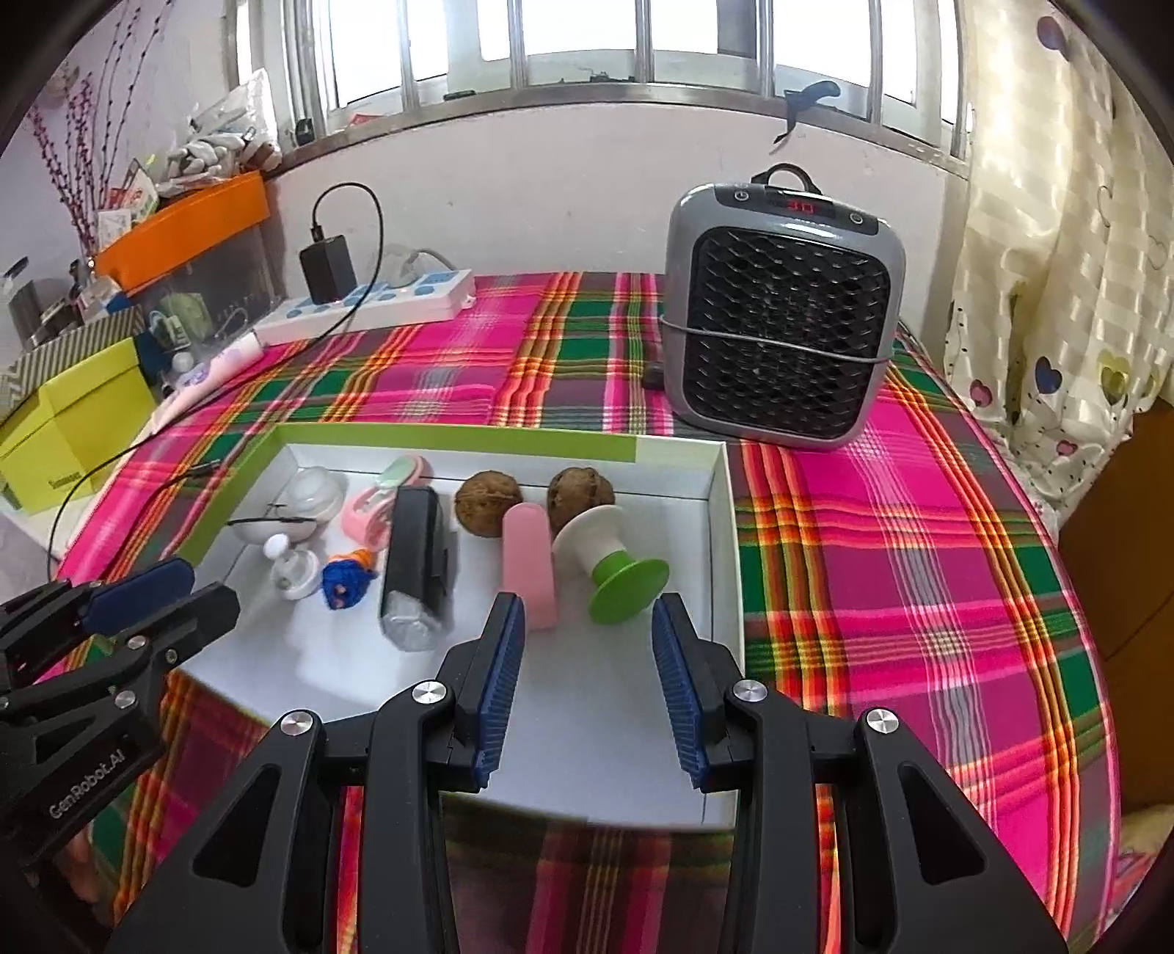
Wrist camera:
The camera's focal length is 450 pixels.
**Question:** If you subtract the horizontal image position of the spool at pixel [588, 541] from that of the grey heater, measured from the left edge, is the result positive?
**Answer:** Yes.

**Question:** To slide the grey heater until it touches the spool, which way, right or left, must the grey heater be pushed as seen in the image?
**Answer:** Left.

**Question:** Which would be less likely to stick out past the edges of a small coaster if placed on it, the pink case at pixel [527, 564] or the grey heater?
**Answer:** The pink case.

